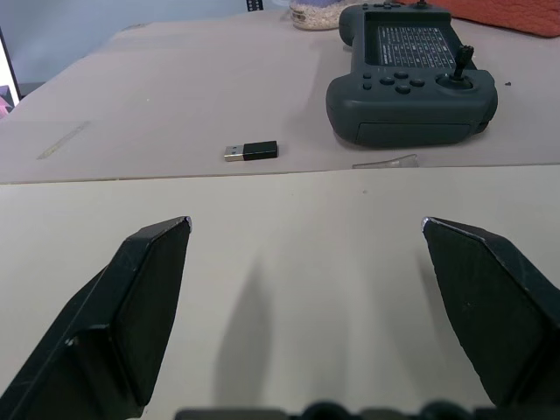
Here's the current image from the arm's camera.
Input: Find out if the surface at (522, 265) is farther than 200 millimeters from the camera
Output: No.
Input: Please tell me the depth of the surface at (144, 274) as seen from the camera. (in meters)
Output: 0.068 meters, roughly.
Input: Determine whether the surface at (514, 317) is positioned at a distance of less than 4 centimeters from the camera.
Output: No.
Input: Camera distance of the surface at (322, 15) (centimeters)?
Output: Close to 41.1 centimeters.
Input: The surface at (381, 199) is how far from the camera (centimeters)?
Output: Approximately 17.6 centimeters.
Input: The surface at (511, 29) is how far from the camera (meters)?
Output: Estimated at 0.342 meters.
